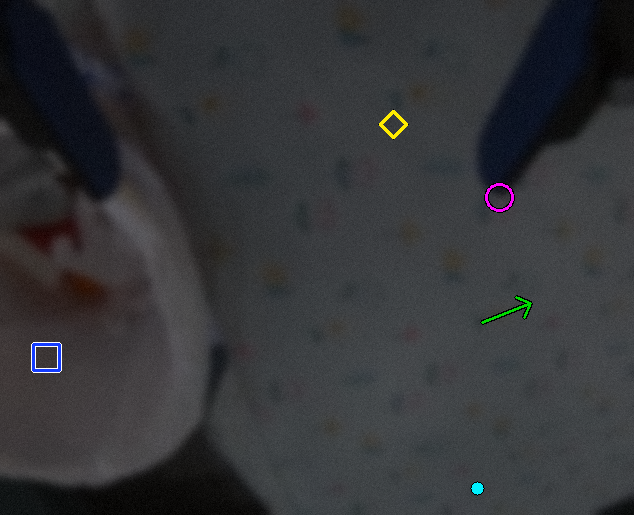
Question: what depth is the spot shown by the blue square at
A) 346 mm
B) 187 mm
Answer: A

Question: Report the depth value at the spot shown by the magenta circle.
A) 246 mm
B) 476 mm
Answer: A

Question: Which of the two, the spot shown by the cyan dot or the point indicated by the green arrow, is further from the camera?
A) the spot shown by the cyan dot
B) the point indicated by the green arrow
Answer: A

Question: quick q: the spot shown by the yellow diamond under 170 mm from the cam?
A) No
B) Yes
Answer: A

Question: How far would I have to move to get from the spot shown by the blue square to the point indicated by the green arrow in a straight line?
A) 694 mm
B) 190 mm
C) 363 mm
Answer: C

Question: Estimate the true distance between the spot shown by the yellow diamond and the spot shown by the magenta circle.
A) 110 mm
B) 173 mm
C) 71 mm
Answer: C

